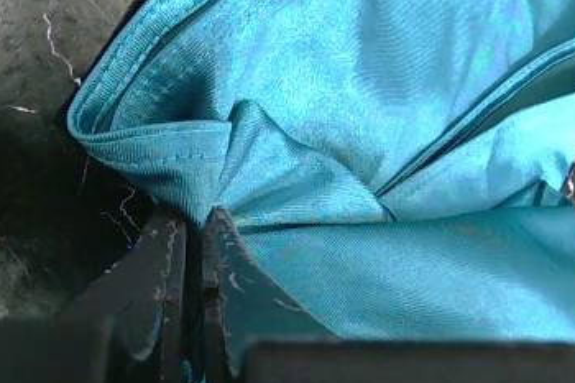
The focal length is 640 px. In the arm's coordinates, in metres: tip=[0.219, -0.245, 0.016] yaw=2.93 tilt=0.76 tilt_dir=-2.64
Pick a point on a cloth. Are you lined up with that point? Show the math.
Cloth: at (378, 71)
Spot straight below the gripper: (199, 218)
Offset right in the picture ≈ 0.066 m
Offset up in the picture ≈ 0.023 m
Picture right, in the arm's axes = (cos(yaw), sin(yaw)) = (cos(2.93), sin(2.93)) = (-0.978, 0.210)
Picture up, in the arm's axes = (-sin(yaw), cos(yaw)) = (-0.210, -0.978)
Move = offset right × picture right + offset up × picture up = 0.066 × (-0.978, 0.210) + 0.023 × (-0.210, -0.978) = (-0.069, -0.009) m
Target = tip + move = (0.219, -0.245) + (-0.069, -0.009) = (0.150, -0.254) m
Length of the move = √((-0.069)² + (-0.009)²) = 0.070 m
Lined up (within 0.02 m)? 0.070 ≥ 0.02, so no
